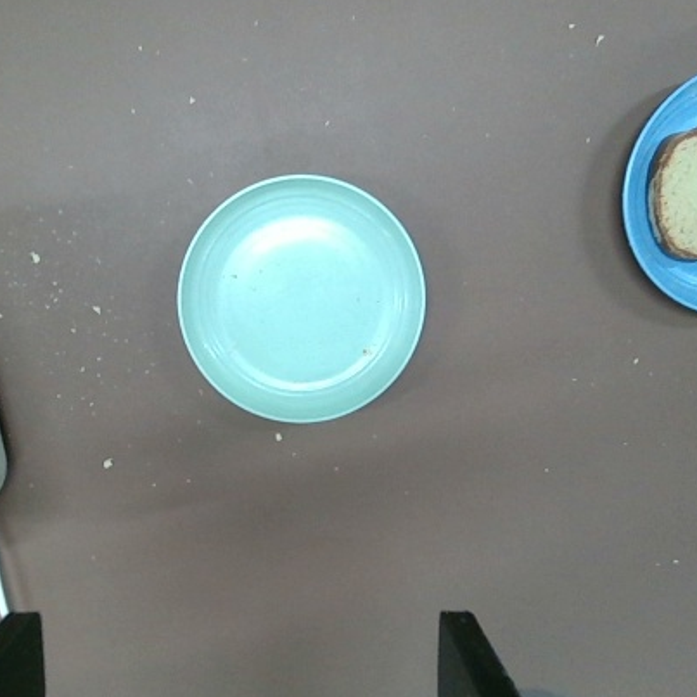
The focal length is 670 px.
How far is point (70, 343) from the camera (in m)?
0.568
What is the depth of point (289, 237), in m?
0.546
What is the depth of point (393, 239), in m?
0.533
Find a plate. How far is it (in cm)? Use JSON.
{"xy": [301, 296], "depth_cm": 55.5}
